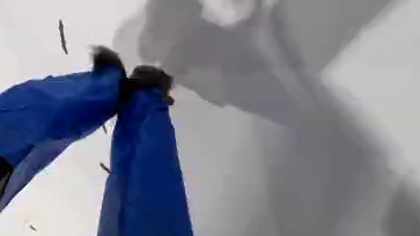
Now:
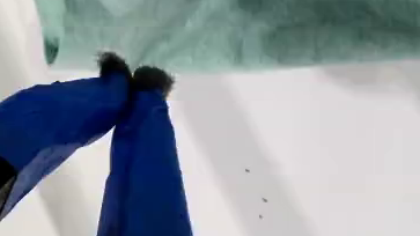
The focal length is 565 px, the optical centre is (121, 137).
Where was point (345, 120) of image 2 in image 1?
out of view
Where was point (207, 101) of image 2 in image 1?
out of view
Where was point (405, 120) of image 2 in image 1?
out of view
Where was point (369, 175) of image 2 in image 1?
out of view
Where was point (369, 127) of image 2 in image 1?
out of view
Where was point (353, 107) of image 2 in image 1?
out of view
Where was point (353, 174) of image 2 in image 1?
out of view
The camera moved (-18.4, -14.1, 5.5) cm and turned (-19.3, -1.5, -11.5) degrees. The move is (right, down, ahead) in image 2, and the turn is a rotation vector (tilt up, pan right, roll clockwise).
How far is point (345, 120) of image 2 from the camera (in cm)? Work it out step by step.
Match in image 1: out of view, so can't triangulate
Depth by eye ≈ 22.6 cm
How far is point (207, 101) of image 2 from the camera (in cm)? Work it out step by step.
Match in image 1: out of view, so can't triangulate
Depth by eye ≈ 27.8 cm
